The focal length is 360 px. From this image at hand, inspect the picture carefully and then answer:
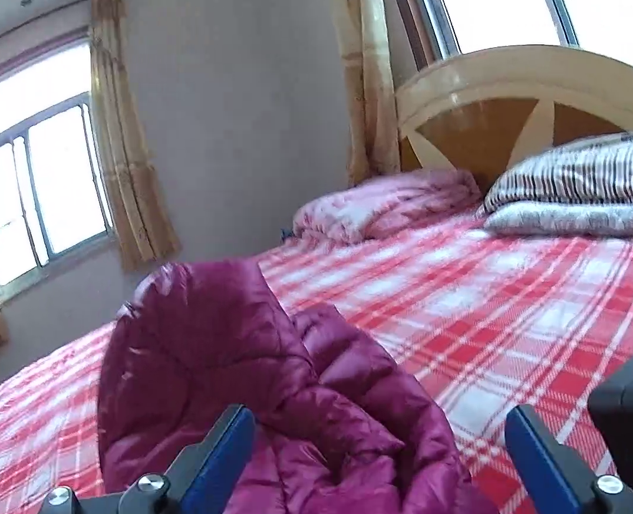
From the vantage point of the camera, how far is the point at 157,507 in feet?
0.199

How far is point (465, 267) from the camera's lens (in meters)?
0.604

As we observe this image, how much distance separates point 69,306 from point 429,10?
7.889 ft

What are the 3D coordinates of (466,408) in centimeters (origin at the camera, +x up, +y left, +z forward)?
(-12.8, -12.6, 27.0)

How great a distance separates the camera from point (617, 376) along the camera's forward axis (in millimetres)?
82

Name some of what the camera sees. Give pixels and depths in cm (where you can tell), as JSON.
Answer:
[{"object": "folded pink quilt", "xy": [386, 204], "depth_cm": 108.0}, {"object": "striped pillow", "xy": [609, 181], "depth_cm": 55.0}, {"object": "wooden headboard", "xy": [550, 80], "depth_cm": 81.9}, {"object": "window", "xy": [38, 185]}]

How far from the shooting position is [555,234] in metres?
0.625

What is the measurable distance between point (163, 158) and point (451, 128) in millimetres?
1652

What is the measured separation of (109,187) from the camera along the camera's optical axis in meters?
1.847

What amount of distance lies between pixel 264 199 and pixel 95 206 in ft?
3.695

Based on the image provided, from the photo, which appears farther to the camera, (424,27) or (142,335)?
(424,27)

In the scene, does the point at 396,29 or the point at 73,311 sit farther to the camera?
the point at 73,311

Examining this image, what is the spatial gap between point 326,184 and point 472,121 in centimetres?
131.1

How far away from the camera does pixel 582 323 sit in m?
0.310

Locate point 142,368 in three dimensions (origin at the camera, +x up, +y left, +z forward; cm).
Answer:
(-6.5, 11.3, 20.4)

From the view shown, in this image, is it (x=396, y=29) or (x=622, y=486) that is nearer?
(x=622, y=486)

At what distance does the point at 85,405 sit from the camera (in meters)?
0.531

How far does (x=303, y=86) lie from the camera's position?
7.239 feet
